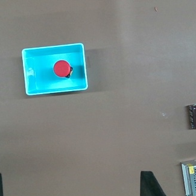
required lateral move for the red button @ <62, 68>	Left.
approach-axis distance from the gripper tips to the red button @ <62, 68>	14 inches.
